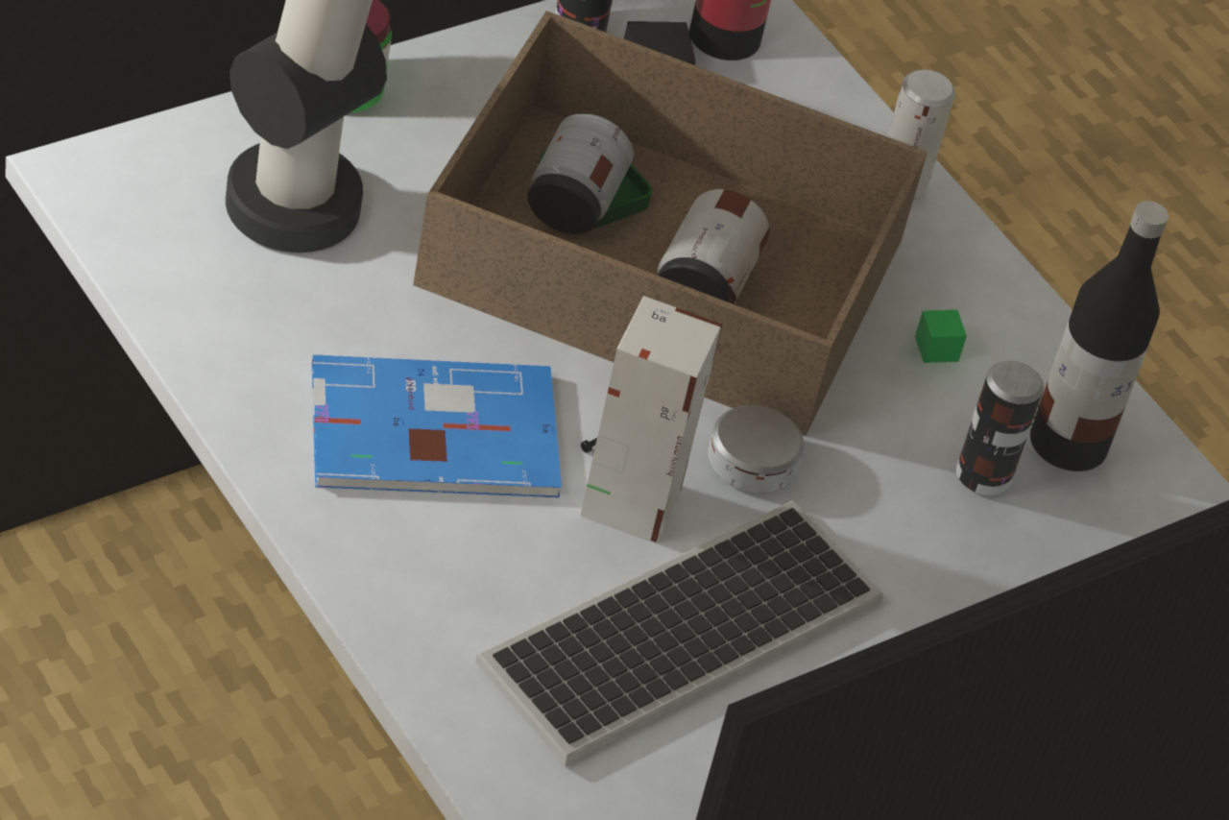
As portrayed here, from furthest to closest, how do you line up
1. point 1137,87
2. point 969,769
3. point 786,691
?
1. point 1137,87
2. point 969,769
3. point 786,691

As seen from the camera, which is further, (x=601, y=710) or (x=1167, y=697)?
(x=601, y=710)

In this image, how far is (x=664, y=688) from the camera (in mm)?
3056

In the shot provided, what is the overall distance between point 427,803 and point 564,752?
1.066m

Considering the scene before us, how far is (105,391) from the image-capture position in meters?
4.135

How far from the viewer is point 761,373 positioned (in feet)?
10.759

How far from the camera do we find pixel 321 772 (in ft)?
13.270

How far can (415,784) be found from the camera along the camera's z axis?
4.053 m

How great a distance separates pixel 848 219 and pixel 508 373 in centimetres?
42.8

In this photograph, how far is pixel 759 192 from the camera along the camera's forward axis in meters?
3.528

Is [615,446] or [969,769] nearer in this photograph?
[969,769]

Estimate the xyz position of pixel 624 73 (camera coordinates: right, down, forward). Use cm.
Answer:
(1.0, -33.1, 349.4)

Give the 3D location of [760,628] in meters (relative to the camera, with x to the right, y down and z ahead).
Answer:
(0.129, 0.192, 3.120)

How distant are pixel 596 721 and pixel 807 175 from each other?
28.20 inches

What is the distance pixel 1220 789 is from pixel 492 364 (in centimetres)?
77.6

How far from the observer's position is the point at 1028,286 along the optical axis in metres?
3.499

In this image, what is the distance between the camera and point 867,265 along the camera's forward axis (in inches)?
130.22
